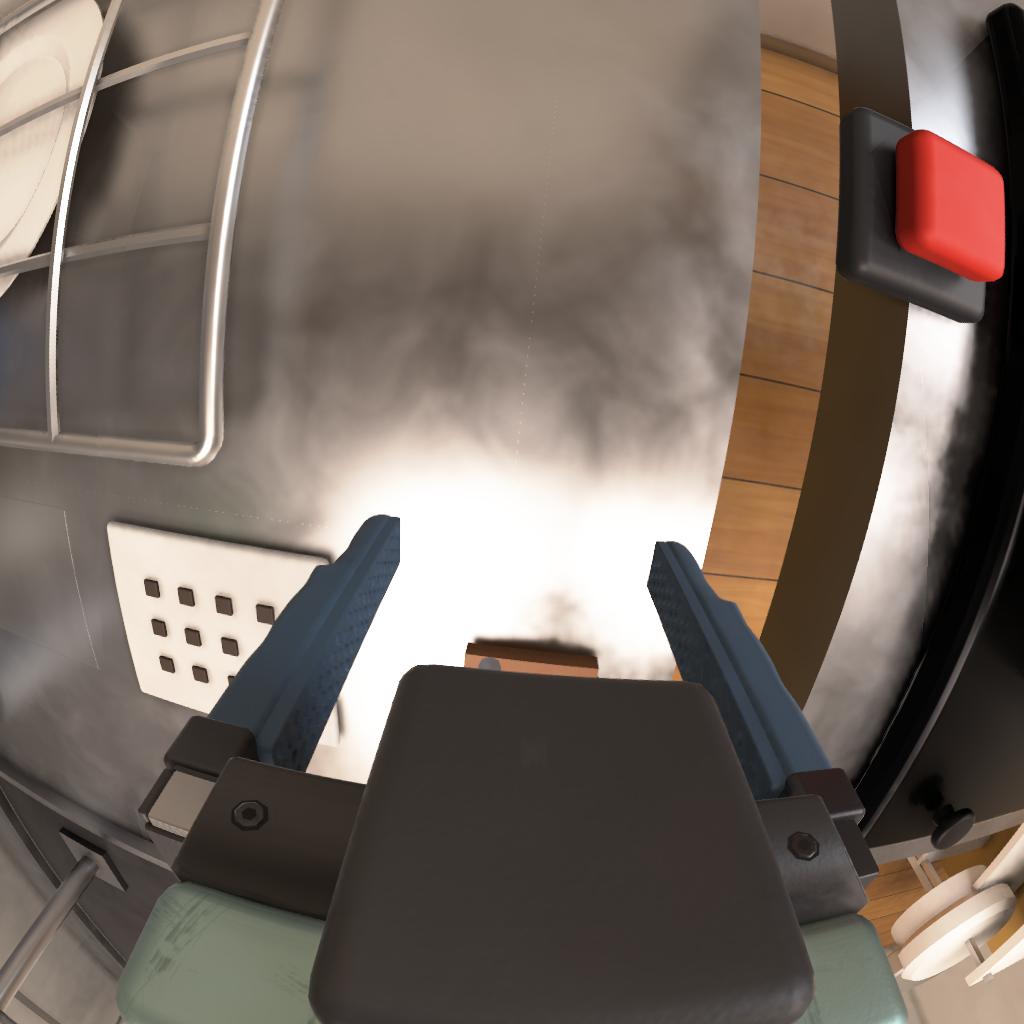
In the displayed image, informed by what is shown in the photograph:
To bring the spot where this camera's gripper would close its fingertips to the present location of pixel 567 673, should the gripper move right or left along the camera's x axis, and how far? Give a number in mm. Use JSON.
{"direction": "right", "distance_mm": 24}

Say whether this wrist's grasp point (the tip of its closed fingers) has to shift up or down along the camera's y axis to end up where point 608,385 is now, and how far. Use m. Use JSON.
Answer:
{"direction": "up", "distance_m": 0.070}

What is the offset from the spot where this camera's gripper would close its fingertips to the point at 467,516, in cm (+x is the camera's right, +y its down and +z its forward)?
(-2.6, -1.1, 8.8)

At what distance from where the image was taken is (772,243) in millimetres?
988

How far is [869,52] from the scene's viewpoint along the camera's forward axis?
176 mm

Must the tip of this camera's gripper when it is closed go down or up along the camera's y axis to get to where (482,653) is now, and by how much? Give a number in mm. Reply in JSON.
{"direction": "down", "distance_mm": 60}

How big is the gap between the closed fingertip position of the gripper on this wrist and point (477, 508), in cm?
9.1

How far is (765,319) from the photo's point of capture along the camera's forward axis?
1.042 m

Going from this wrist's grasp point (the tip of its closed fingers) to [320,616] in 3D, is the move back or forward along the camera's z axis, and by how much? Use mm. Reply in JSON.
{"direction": "back", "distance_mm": 61}

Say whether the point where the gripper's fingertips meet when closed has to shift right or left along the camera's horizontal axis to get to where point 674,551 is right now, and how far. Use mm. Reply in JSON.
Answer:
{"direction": "right", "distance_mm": 45}

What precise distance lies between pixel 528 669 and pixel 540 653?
12mm

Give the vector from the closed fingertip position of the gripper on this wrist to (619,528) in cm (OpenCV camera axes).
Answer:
(4.7, -0.5, 8.6)

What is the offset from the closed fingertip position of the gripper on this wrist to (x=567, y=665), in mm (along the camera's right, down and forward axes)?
(24, 66, 97)

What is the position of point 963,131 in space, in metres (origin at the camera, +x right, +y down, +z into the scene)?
(0.242, -0.204, 0.156)

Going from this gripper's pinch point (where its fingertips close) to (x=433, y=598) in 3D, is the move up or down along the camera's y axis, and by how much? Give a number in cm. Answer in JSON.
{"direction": "down", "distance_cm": 3.2}

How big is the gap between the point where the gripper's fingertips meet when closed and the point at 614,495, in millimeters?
95

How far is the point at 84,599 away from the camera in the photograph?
0.293 metres

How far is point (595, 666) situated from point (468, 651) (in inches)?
2.62

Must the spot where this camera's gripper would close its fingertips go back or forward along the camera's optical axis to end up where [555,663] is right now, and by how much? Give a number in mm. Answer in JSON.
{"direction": "forward", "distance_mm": 98}
